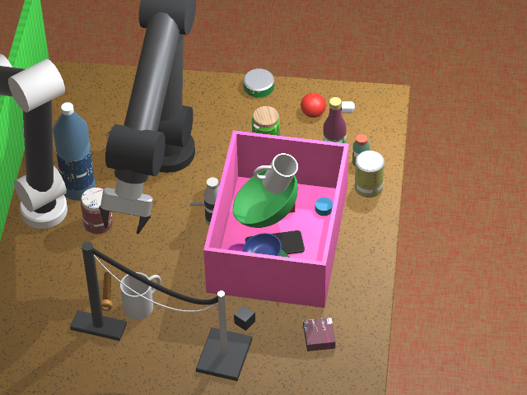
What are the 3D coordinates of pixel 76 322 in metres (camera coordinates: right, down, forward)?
(-0.461, 0.307, 4.436)

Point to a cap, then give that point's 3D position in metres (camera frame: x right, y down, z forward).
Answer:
(324,206), at (0.156, 0.024, 4.653)

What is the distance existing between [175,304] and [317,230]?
0.426 m

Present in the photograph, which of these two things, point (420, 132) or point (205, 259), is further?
point (420, 132)

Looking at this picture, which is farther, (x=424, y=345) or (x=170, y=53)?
(x=424, y=345)

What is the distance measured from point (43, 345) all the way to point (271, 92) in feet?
3.319

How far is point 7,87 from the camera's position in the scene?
4.321 meters

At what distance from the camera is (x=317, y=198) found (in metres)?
4.699

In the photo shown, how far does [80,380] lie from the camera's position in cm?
434.1

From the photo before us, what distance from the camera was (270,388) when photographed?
431.9cm

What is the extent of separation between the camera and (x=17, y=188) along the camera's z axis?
15.117ft

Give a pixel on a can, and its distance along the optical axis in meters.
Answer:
(258, 83), 4.928 meters

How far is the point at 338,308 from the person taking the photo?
4.471 m

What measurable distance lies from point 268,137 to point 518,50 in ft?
5.588

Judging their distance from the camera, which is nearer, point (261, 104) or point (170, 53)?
point (170, 53)

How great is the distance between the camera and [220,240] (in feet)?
14.986

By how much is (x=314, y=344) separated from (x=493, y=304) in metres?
1.149

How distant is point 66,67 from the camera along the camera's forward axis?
16.499 feet

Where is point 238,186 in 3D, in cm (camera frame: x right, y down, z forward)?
(-6.6, -2.9, 473.1)
